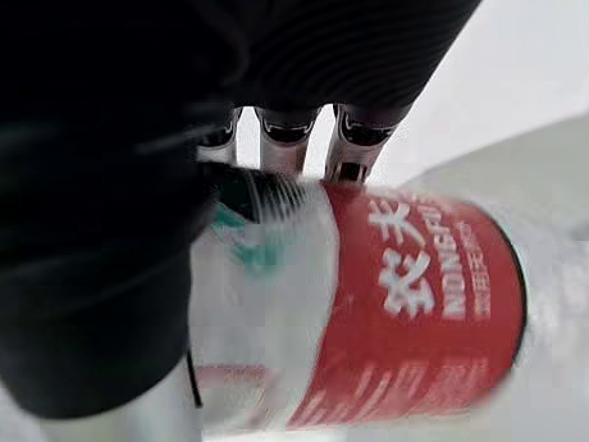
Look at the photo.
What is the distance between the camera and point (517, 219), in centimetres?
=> Close to 13.5 centimetres.
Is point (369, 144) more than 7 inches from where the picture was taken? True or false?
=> false
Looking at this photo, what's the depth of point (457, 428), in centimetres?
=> Looks like 14.6 centimetres.
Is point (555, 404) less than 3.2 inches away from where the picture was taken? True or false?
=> false
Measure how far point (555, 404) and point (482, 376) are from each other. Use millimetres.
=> About 33 millimetres apart.
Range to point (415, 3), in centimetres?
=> 6.2 centimetres from the camera.
